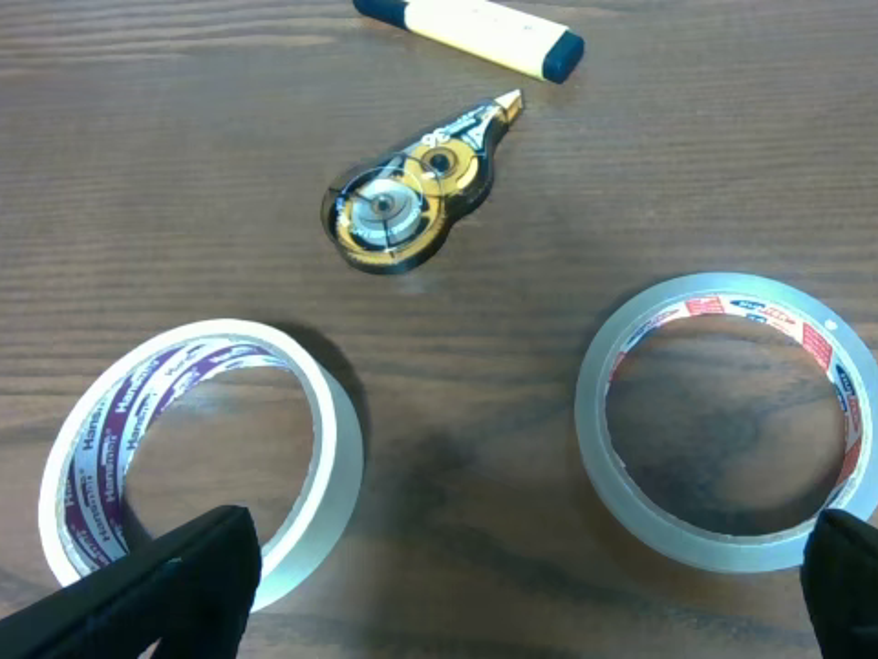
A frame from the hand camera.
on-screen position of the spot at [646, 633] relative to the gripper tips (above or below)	below
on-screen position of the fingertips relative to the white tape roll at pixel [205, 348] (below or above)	below
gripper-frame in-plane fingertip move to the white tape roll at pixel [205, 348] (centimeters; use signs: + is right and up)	(-10.7, -2.1)
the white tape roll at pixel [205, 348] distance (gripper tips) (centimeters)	15.1
